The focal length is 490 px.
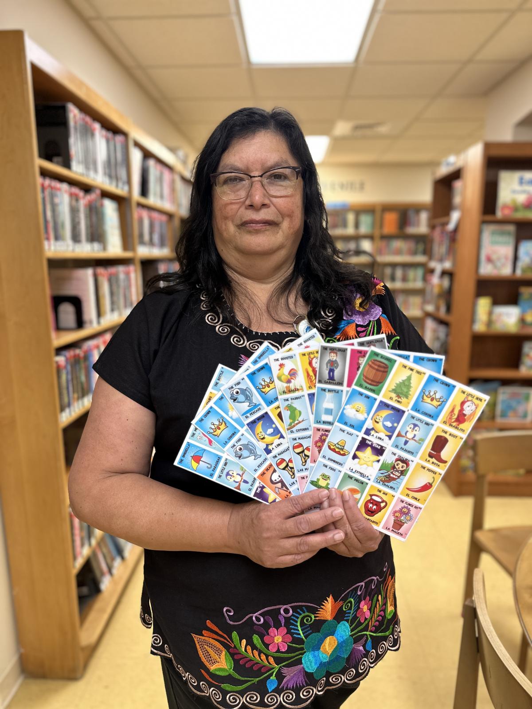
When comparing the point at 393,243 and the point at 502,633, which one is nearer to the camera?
the point at 502,633

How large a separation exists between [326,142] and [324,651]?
19.8 feet

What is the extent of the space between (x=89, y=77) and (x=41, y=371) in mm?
2067

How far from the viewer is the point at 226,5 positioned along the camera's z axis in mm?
2582

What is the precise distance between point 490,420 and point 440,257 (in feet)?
4.75

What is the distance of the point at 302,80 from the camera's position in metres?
3.75

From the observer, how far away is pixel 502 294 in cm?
374

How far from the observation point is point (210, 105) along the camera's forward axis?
440 centimetres

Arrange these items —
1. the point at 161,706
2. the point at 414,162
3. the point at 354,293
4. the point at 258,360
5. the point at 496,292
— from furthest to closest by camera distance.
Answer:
the point at 414,162 > the point at 496,292 > the point at 161,706 > the point at 354,293 > the point at 258,360

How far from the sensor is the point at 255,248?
103 centimetres

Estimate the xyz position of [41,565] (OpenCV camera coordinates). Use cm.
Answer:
(-86, 81, 190)

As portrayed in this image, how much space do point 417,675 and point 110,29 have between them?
3656 mm

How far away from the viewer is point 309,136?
558cm

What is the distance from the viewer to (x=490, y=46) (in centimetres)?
317

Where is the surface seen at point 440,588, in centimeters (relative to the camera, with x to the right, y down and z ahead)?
(91, 123, 259)

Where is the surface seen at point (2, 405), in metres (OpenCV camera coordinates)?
(-0.94, 0.18, 1.77)

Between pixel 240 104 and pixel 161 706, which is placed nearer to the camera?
pixel 161 706

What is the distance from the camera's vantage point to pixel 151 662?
83.6 inches

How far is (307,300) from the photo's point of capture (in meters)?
1.13

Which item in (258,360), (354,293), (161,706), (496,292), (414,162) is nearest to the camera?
(258,360)

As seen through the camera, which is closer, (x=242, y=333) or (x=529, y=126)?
(x=242, y=333)

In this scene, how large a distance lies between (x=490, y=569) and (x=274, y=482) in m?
2.40

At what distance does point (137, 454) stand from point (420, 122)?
515cm
